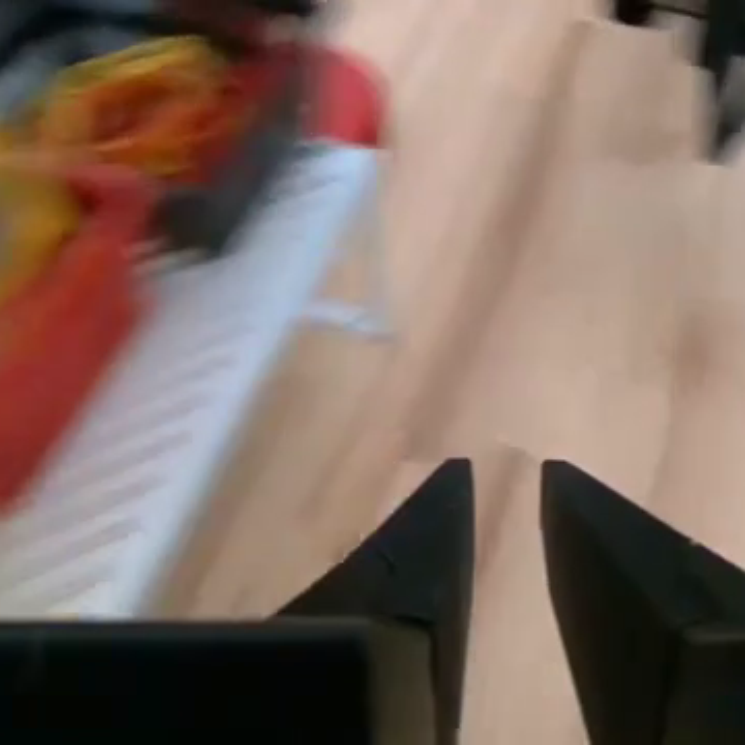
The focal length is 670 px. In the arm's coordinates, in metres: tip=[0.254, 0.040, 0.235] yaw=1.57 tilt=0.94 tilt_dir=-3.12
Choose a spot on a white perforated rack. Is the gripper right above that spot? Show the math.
White perforated rack: at (77, 557)
Going straight down, the gripper lands at: (485, 711)
Offset right in the picture ≈ -0.128 m
Offset up in the picture ≈ 0.024 m
Picture right, in the arm's axes = (cos(yaw), sin(yaw)) = (cos(1.57), sin(1.57)) = (0.001, 1.000)
Picture up, in the arm's axes = (-sin(yaw), cos(yaw)) = (-1.000, 0.001)
Move = offset right * picture right + offset up * picture up = -0.128 * (0.001, 1.000) + 0.024 * (-1.000, 0.001) = (-0.024, -0.128) m
New position = tip + move = (0.254, 0.040) + (-0.024, -0.128) = (0.230, -0.088) m
Distance to move = sqrt((-0.024)^2 + (-0.128)^2) = 0.130 m
Lined up (within 0.02 m)? 0.130 >= 0.02, so no
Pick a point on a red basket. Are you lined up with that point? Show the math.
Red basket: at (63, 328)
Going straight down, the gripper lands at: (485, 711)
Offset right in the picture ≈ -0.125 m
Offset up in the picture ≈ 0.076 m
Picture right, in the arm's axes = (cos(yaw), sin(yaw)) = (cos(1.57), sin(1.57)) = (0.001, 1.000)
Picture up, in the arm's axes = (-sin(yaw), cos(yaw)) = (-1.000, 0.001)
Move = offset right * picture right + offset up * picture up = -0.125 * (0.001, 1.000) + 0.076 * (-1.000, 0.001) = (-0.076, -0.125) m
New position = tip + move = (0.254, 0.040) + (-0.076, -0.125) = (0.178, -0.085) m
Distance to move = sqrt((-0.076)^2 + (-0.125)^2) = 0.146 m
Lined up (within 0.02 m)? 0.146 >= 0.02, so no
